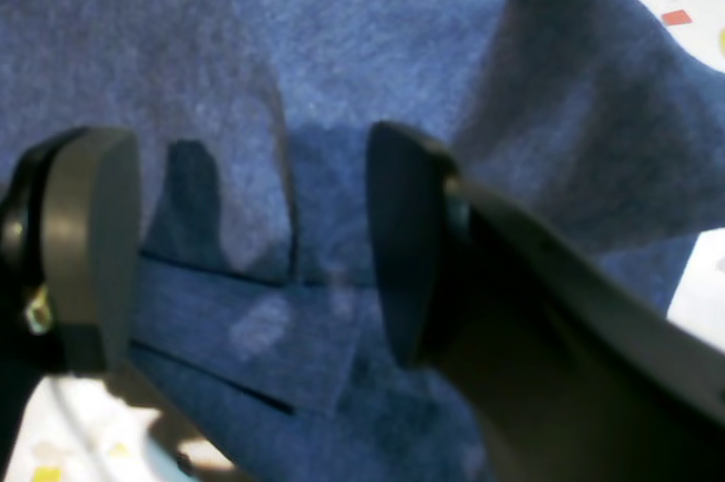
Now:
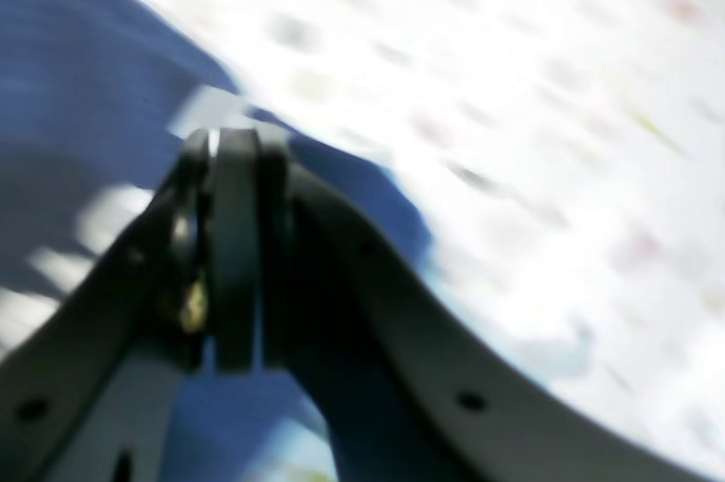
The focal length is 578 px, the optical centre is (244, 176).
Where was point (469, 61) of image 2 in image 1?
out of view
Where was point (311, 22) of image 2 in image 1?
out of view
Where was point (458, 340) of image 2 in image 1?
on the gripper
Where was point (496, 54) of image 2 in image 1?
out of view
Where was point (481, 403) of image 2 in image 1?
on the gripper
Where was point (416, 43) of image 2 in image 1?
out of view
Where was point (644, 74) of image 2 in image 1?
out of view
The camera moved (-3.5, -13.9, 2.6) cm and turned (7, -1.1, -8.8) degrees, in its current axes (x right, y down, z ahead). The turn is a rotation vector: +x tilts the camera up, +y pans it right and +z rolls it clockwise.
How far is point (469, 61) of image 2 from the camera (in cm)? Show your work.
Match in image 1: out of view, so can't triangulate
Depth ≈ 23.1 cm
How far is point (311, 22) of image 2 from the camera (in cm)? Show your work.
Match in image 1: out of view, so can't triangulate
Depth ≈ 23.2 cm
